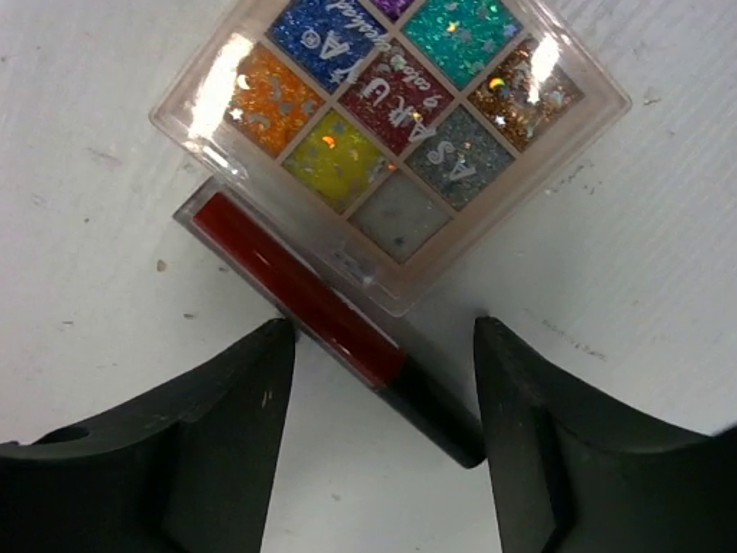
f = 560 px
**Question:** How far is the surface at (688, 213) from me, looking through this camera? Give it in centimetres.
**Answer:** That's 12.9cm.

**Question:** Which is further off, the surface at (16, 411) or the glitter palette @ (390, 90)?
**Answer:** The surface at (16, 411) sits farther back.

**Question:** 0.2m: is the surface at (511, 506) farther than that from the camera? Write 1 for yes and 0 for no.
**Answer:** 0

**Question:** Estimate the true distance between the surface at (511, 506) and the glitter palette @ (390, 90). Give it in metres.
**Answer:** I get 0.086m.

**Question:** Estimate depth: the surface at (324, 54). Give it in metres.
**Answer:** 0.116m or so.

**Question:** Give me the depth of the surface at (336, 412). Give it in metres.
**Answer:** Its depth is about 0.164m.

